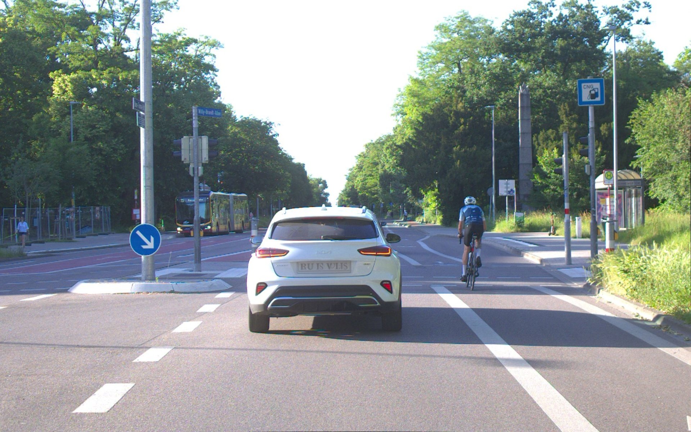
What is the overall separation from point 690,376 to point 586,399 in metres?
1.62

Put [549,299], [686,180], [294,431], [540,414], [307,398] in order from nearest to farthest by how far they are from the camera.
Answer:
[294,431], [540,414], [307,398], [549,299], [686,180]

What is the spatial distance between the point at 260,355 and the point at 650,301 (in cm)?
684

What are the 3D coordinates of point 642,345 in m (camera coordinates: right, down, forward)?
(3.17, 1.41, 13.05)

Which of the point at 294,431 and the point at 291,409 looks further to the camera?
the point at 291,409

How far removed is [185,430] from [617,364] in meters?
5.04

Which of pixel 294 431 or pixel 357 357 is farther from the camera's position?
pixel 357 357

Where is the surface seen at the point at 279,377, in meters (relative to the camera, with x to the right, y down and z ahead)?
(-0.55, 1.43, 10.69)

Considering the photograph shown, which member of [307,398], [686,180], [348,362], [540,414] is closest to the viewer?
[540,414]

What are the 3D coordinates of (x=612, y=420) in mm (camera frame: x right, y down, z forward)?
(1900, 1460, 8687)

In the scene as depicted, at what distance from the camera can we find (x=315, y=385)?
10240mm

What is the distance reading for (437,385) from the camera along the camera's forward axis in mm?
10177

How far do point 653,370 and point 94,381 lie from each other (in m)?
4.99

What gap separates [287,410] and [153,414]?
962 mm

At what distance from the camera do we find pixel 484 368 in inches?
446

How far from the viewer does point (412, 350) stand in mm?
12570

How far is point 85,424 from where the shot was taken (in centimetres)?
847

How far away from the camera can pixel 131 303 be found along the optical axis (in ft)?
62.8

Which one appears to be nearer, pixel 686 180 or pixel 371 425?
pixel 371 425

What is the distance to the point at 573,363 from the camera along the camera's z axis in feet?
38.7

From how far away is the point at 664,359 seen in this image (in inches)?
472

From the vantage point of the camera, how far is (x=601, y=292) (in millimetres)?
20995

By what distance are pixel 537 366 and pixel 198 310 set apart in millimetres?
7353
